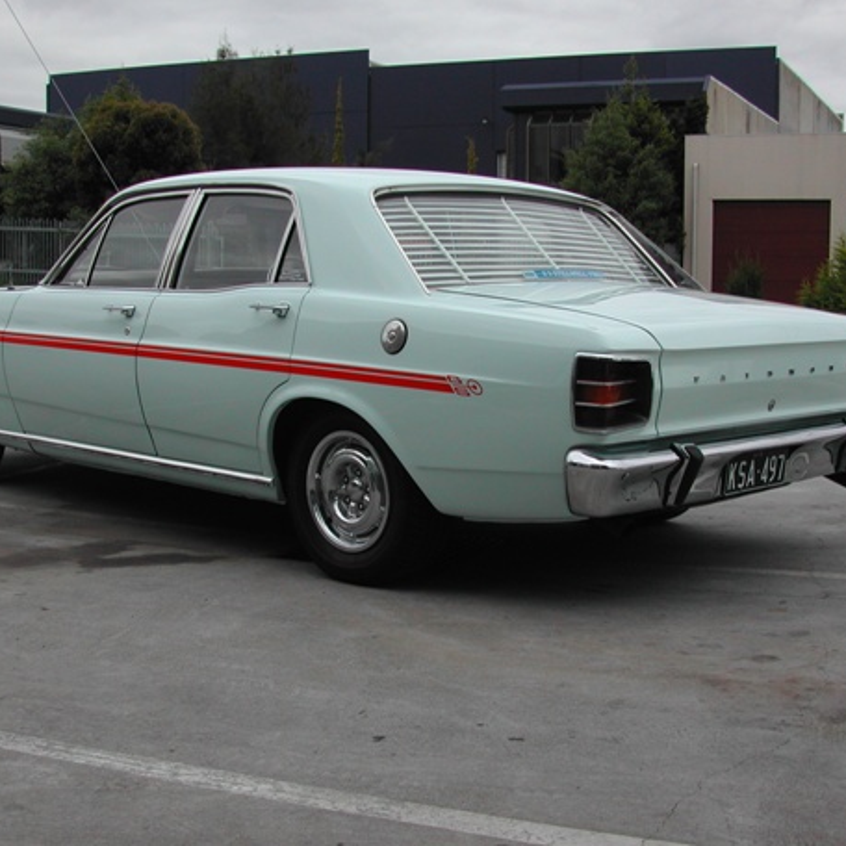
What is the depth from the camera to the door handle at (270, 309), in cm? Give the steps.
Opposite edges: (250, 308), (290, 309)
Real span parallel to the image plane ≈ 12.8 cm
Apparent span = √((290 - 250)² + (309 - 308)²) = 40 px
Focal length ≈ 1300 px
Depth = focal length · real span / apparent span = 1300 · 12.8 / 40 = 416.0 cm
